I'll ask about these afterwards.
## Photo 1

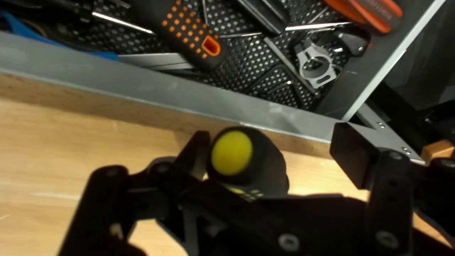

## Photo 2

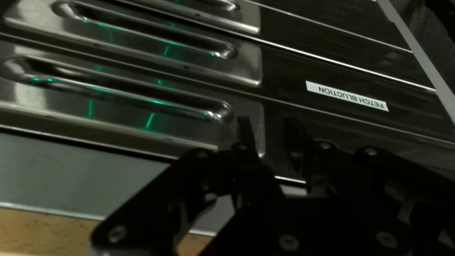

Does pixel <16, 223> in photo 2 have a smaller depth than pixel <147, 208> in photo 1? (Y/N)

N.

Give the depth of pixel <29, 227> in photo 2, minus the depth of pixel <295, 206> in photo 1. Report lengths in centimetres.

5.3

